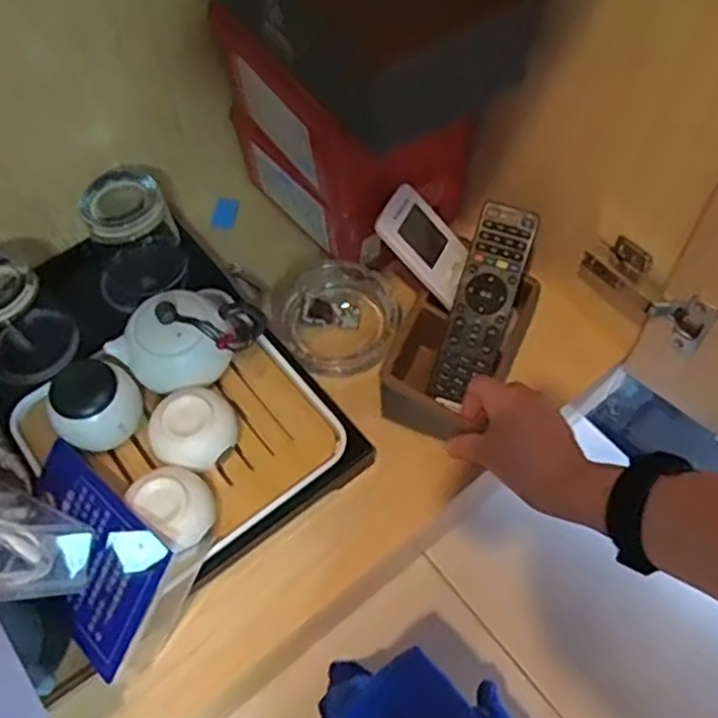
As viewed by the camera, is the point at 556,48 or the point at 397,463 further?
the point at 397,463

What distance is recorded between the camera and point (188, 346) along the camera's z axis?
55.1 cm

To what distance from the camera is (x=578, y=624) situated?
0.594 meters

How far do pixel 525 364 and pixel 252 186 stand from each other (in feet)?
1.092

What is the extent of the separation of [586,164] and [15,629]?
51.7 cm

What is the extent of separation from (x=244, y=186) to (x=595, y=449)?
433 mm

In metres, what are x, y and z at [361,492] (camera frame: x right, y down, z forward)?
(0.002, 0.107, 0.582)

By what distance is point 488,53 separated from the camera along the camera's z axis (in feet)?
1.817

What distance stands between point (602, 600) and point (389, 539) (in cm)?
18.4

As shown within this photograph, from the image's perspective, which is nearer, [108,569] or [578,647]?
[108,569]

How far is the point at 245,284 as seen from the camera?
688mm

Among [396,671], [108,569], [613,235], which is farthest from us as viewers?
[613,235]

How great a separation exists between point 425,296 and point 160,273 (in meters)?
0.250

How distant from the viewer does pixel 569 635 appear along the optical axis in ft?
1.936

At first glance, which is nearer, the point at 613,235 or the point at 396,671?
the point at 396,671

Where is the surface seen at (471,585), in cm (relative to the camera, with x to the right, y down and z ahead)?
(9.5, 19.0, 61.2)

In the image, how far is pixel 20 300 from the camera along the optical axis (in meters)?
0.575

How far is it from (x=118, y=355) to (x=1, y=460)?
122 millimetres

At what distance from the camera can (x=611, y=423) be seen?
0.684m

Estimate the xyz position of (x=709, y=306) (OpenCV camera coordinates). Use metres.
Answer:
(0.252, -0.037, 0.523)

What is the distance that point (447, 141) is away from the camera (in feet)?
1.986

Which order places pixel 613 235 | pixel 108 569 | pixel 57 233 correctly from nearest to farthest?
pixel 108 569 → pixel 613 235 → pixel 57 233

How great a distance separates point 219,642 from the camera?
53.8 cm
